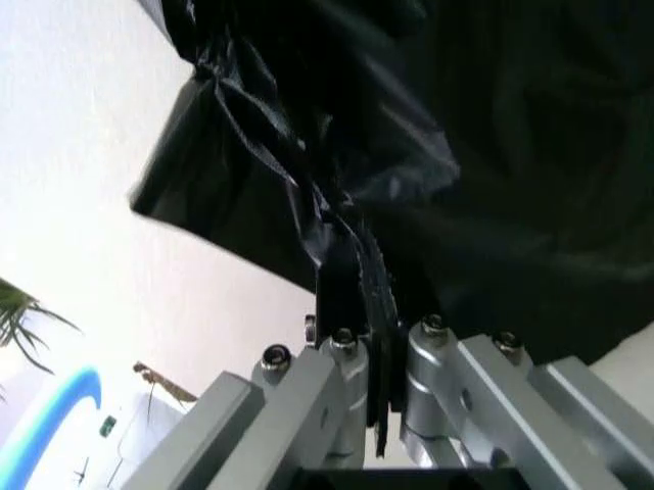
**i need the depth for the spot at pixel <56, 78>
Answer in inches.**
12.0

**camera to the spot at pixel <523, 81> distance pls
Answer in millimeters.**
170

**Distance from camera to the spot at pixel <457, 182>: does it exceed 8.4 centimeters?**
yes

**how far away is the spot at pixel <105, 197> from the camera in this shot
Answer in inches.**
14.8

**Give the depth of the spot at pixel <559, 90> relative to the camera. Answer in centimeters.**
17.4

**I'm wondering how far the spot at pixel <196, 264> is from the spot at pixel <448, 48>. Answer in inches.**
12.9

